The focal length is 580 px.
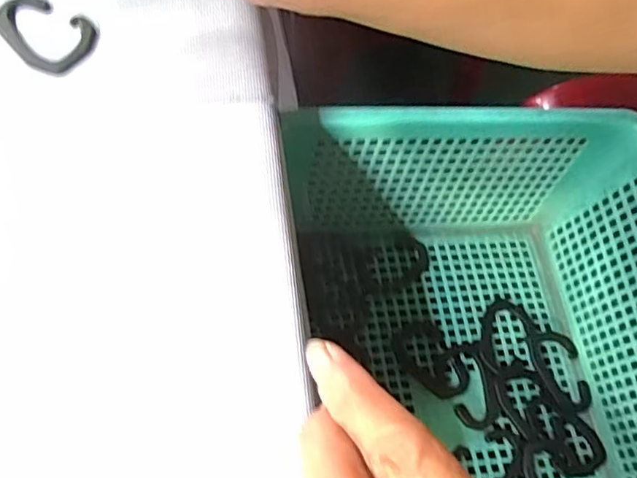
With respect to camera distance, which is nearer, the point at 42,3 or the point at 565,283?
the point at 42,3

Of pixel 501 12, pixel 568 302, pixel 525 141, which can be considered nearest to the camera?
pixel 501 12

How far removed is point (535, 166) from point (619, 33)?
114mm

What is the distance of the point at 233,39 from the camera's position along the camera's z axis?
0.878ft

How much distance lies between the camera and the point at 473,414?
0.36 meters

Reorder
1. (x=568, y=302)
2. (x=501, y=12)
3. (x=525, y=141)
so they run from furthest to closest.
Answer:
1. (x=568, y=302)
2. (x=525, y=141)
3. (x=501, y=12)

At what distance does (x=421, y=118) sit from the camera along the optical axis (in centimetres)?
33.0

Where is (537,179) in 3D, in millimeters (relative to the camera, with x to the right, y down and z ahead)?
(141, -38, 390)

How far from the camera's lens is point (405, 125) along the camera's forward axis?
0.33 m

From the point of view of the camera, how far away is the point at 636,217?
359mm

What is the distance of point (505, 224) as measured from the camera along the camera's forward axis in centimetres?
42.5

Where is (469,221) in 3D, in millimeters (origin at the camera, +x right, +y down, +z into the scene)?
(104, -12, 413)

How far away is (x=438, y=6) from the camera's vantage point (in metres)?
0.24

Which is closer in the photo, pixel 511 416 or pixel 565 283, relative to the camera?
pixel 511 416

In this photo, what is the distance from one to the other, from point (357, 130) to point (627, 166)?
0.17 m

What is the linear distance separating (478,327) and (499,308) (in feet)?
0.07

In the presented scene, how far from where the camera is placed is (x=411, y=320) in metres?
0.38

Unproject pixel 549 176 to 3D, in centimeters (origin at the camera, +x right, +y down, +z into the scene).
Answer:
(14.8, -4.0, 38.9)

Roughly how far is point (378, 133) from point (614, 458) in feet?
0.79

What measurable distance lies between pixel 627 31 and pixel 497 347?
0.20 m

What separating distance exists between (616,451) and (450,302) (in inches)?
5.09

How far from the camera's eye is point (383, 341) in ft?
1.21

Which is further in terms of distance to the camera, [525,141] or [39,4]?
[525,141]
